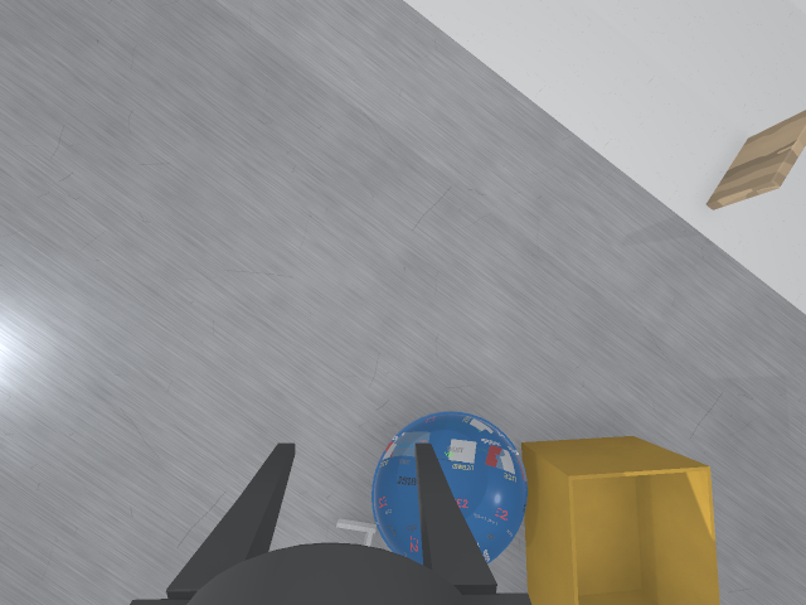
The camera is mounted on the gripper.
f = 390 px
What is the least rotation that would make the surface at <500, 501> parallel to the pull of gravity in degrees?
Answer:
Roughly 45 degrees.
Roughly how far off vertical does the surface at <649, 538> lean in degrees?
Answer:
Roughly 0 degrees.
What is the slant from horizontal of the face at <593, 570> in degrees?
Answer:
Roughly 0 degrees.
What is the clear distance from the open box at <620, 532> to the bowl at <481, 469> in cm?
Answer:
Roughly 1.0 cm.
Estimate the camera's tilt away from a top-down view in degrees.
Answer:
Roughly 7 degrees.
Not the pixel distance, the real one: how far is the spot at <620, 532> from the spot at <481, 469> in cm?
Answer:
Roughly 12.0 cm.
